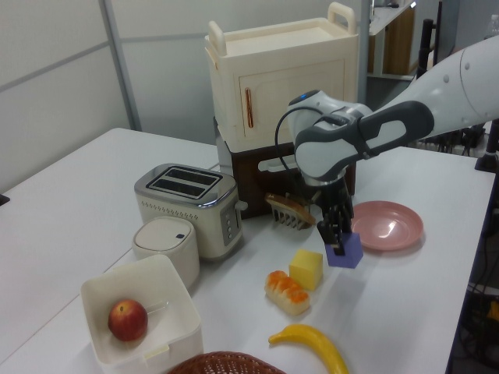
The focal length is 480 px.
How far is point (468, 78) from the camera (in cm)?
63.3
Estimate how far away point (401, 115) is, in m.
0.684
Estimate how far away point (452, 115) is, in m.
0.665
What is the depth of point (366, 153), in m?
0.744
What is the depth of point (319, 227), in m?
0.974
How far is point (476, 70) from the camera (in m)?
0.624
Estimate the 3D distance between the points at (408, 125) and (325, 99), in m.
0.230
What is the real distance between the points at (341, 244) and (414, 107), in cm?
41.6
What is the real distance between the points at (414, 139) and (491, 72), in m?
0.133
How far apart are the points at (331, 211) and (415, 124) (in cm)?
33.9
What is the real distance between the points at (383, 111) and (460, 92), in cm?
10.7
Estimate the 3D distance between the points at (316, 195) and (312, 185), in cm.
2.3
